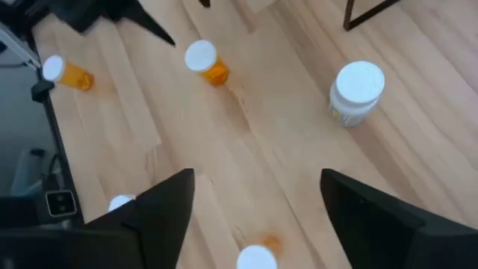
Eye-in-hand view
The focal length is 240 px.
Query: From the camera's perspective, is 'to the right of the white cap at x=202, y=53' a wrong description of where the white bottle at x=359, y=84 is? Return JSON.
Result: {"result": "no"}
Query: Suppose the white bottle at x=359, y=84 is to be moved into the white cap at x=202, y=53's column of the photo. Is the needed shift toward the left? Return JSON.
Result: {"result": "yes"}
